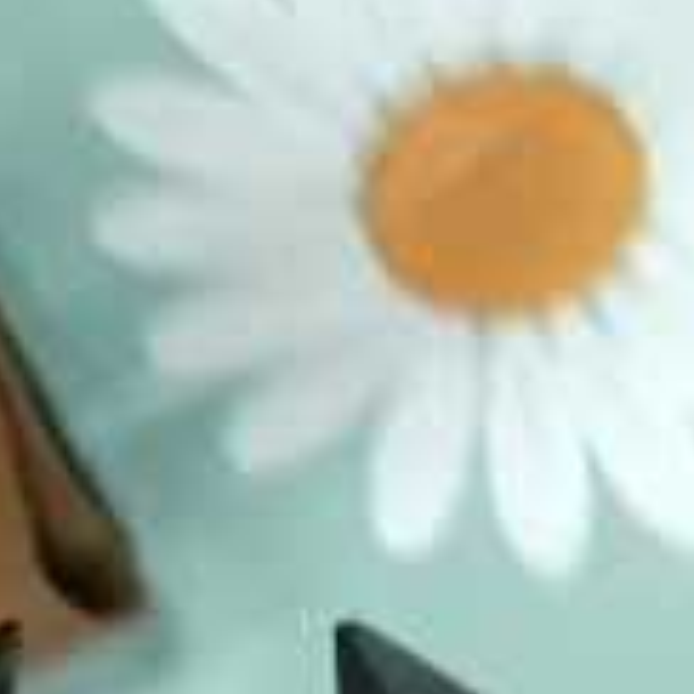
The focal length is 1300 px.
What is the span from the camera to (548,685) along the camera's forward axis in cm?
23.1

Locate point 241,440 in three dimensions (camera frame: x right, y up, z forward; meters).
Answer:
(-0.018, -0.016, 0.227)

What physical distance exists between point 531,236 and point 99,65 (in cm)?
7.3

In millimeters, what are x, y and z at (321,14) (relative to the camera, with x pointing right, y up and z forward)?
(-4, 49, 197)

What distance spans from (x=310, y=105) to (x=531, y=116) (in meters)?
0.033

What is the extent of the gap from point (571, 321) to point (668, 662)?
0.062 meters

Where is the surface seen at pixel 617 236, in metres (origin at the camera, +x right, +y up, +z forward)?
(0.039, 0.016, 0.198)

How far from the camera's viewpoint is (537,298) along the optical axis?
0.204 m

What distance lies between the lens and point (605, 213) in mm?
197

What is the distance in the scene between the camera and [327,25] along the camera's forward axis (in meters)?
0.197

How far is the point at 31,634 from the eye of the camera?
0.255m

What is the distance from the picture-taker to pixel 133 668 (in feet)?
0.830

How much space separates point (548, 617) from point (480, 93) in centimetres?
8.9

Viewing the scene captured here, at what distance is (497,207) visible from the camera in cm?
20.1

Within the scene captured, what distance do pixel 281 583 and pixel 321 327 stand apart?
0.169ft

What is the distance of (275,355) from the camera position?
0.220m

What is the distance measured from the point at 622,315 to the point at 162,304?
0.075 meters

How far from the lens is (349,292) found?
0.212m
